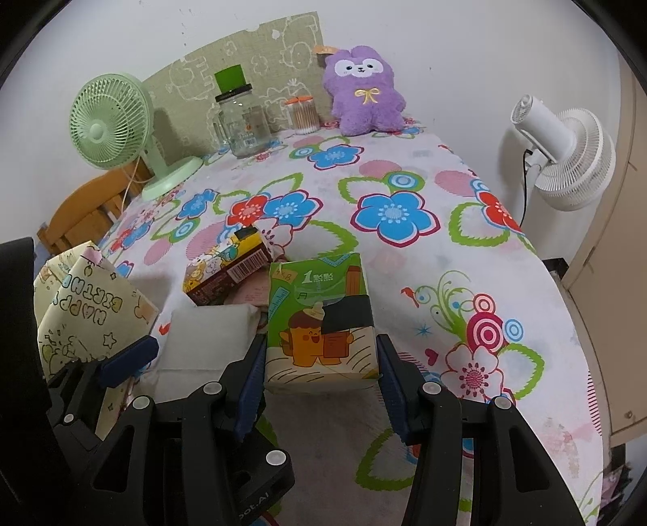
- Which has more distance from the camera: the spot at pixel column 270, row 340 or the floral tablecloth seen at column 404, row 259?
- the floral tablecloth seen at column 404, row 259
- Tell me if the spot at pixel column 219, row 267 is beyond 7.2 centimeters from the camera.
- yep
- Camera-to-spot at pixel column 138, row 257 range?
- approximately 28 centimeters
- Checking: how far is the spot at pixel column 314, row 435 from my camera right now?
- approximately 12 centimeters
- Could you tell me how far apart the floral tablecloth seen at column 404, row 259 and the spot at pixel column 443, row 401 really are?
- approximately 13 centimeters
- What's the depth to the spot at pixel column 455, row 285?
- approximately 16 centimeters
